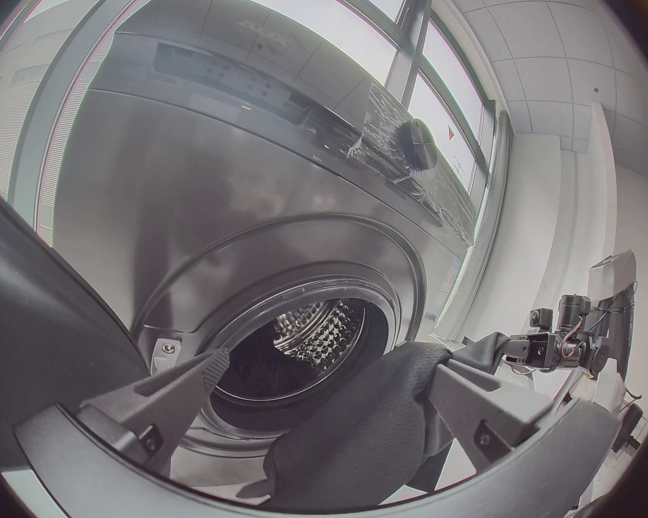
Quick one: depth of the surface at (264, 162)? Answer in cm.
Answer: approximately 12.1 cm
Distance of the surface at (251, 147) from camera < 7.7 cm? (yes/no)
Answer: no
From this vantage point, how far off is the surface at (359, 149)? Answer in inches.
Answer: approximately 5.9 in
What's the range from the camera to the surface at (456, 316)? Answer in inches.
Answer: approximately 70.3 in
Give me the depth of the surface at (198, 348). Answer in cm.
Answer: approximately 14.5 cm
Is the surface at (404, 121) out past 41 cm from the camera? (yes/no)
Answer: no
